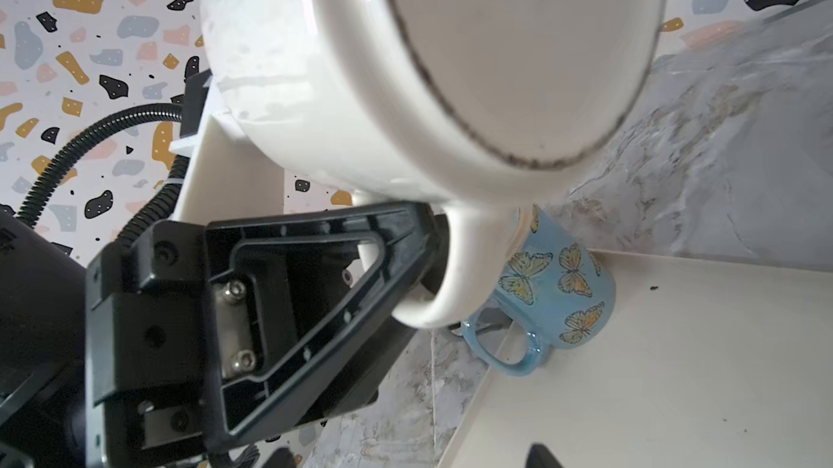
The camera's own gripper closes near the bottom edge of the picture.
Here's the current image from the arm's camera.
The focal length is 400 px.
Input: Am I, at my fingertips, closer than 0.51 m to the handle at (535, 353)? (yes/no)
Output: Yes.
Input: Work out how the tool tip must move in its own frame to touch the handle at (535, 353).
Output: Right by 10.8 cm; down by 15.5 cm; forward by 21.3 cm.
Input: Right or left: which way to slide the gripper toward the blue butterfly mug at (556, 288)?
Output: Right.
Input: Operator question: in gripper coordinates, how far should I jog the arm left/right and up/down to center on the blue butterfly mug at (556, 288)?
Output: Right by 11.3 cm; down by 8.8 cm.
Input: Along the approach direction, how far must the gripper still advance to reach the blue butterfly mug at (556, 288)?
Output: Roughly 20.6 cm.
